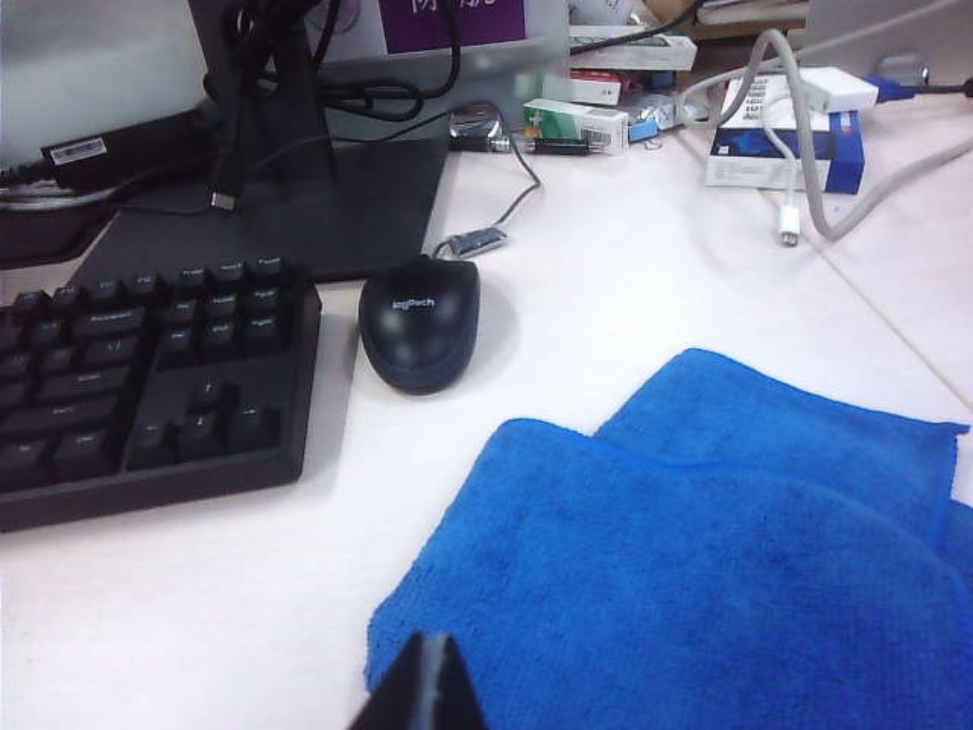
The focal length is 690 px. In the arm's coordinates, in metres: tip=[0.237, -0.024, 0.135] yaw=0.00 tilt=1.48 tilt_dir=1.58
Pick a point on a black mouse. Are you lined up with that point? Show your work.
Black mouse: at (420, 304)
Spot straight below the gripper: below the image
Offset right in the image ~ -0.040 m
Offset up in the image ~ 0.235 m
Image right, in the arm's axes = (cos(yaw), sin(yaw)) = (cos(0.00), sin(0.00)) = (1.000, 0.000)
Image up, in the arm's axes = (-sin(yaw), cos(yaw)) = (0.000, 1.000)
Move = offset right * image right + offset up * image up = -0.040 * (1.000, 0.000) + 0.235 * (0.000, 1.000) = (-0.040, 0.235) m
Goal = tip + move = (0.237, -0.024) + (-0.040, 0.235) = (0.197, 0.211) m
Length of the move = sqrt((-0.040)**2 + 0.235**2) = 0.238 m
Lined up (within 0.02 m)? 0.238 >= 0.02, so no
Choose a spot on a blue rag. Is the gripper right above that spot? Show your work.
Blue rag: at (613, 586)
Spot straight below the gripper: below the image
Offset right in the image ~ 0.032 m
Offset up in the image ~ 0.084 m
Image right, in the arm's axes = (cos(yaw), sin(yaw)) = (cos(0.00), sin(0.00)) = (1.000, 0.000)
Image up, in the arm's axes = (-sin(yaw), cos(yaw)) = (0.000, 1.000)
Move = offset right * image right + offset up * image up = 0.032 * (1.000, 0.000) + 0.084 * (0.000, 1.000) = (0.032, 0.084) m
Goal = tip + move = (0.237, -0.024) + (0.032, 0.084) = (0.269, 0.060) m
Length of the move = sqrt(0.032**2 + 0.084**2) = 0.090 m
Lined up (within 0.02 m)? 0.090 >= 0.02, so no
